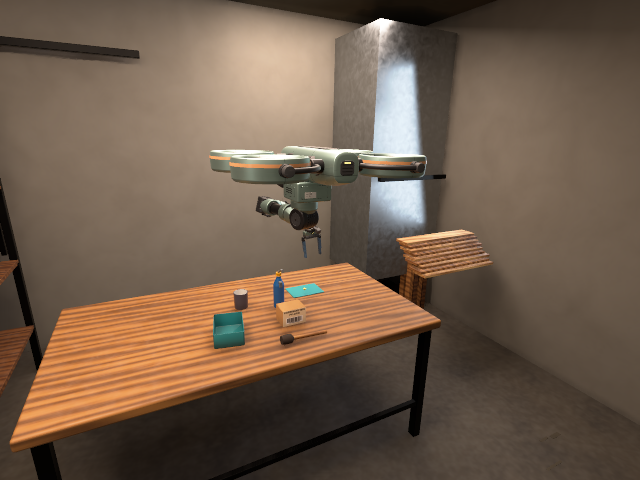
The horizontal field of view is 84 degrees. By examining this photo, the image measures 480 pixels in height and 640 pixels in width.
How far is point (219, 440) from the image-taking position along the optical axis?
6.872 ft

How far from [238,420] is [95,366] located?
1.048 metres

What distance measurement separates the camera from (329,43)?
3.357 metres

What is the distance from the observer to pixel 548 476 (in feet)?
6.260

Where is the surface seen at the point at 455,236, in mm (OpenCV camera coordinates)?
(1079, -28, 2841)

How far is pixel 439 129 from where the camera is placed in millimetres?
3301

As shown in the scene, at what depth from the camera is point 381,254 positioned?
3381 mm

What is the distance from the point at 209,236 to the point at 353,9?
235.7cm

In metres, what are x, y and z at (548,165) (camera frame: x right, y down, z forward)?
(1.653, -0.539, 2.580)

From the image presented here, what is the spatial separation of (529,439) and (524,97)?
2348mm

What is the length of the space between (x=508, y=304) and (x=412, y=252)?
1093 millimetres

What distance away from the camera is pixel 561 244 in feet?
8.404

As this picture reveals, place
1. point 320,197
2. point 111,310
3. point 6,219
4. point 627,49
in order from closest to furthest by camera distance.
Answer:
1. point 320,197
2. point 111,310
3. point 627,49
4. point 6,219

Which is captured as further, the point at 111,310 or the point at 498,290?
the point at 498,290

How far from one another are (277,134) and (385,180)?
1.117 meters

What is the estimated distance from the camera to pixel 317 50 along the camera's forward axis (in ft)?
10.902

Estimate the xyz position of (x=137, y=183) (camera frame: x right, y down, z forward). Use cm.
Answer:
(-150.5, -46.6, 294.1)

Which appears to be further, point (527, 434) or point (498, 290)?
point (498, 290)

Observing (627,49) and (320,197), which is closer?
(320,197)

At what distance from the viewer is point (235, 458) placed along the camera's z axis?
1.981 metres

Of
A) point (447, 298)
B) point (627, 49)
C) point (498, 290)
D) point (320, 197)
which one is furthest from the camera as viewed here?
point (447, 298)

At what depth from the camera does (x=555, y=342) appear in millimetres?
2681

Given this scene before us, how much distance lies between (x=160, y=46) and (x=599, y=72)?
3.070 m
